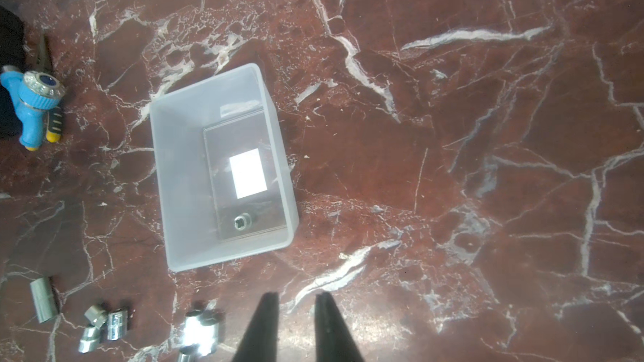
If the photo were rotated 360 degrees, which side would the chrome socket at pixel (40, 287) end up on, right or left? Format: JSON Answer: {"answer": "left"}
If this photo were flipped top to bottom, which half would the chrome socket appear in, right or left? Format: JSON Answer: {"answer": "left"}
